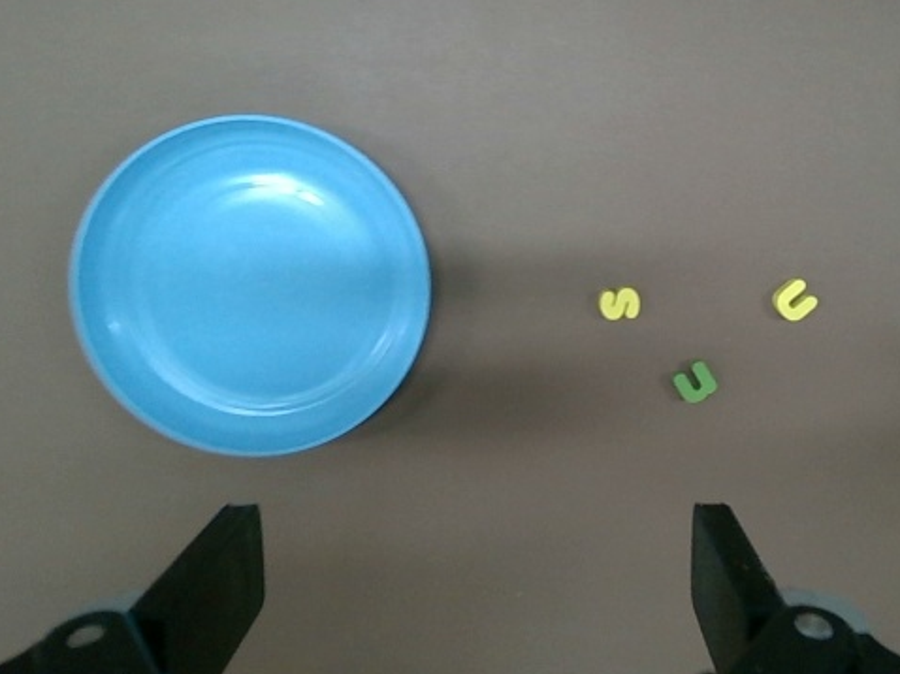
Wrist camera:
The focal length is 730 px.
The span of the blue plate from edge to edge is 0.20 m.
